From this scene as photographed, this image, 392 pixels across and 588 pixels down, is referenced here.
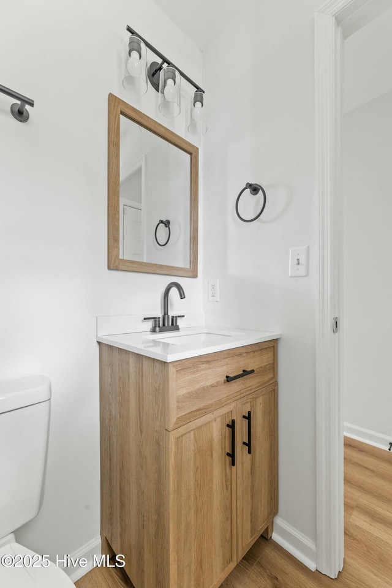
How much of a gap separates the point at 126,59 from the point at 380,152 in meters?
1.85

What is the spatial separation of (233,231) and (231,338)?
65cm

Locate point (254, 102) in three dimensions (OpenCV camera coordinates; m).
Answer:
(0.30, -0.98, 1.38)

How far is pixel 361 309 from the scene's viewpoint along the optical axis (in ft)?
6.93

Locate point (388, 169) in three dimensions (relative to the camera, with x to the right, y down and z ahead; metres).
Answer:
(1.40, -0.90, 1.96)

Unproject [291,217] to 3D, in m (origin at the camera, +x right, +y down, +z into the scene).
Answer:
(0.43, -0.35, 1.22)

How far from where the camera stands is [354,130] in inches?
84.5

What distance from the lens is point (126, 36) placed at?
50.4 inches

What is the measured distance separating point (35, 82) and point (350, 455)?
269 centimetres

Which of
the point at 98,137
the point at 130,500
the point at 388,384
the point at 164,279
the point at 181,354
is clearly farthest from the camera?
the point at 388,384

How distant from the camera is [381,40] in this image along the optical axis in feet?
5.15

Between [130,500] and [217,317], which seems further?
[217,317]

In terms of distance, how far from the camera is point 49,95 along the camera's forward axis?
1.03 meters

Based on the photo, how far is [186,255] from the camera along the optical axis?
5.16 ft

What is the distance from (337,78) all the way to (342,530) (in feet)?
6.06

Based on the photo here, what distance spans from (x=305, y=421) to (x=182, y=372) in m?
0.68

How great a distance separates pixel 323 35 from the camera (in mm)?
1095

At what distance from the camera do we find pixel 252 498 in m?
1.08

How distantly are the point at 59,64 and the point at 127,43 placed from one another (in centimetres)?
37

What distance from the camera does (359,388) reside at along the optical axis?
2.12m

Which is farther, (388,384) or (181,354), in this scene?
(388,384)

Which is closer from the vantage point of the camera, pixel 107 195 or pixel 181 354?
pixel 181 354

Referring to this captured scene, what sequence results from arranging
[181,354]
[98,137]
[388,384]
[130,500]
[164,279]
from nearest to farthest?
[181,354]
[130,500]
[98,137]
[164,279]
[388,384]
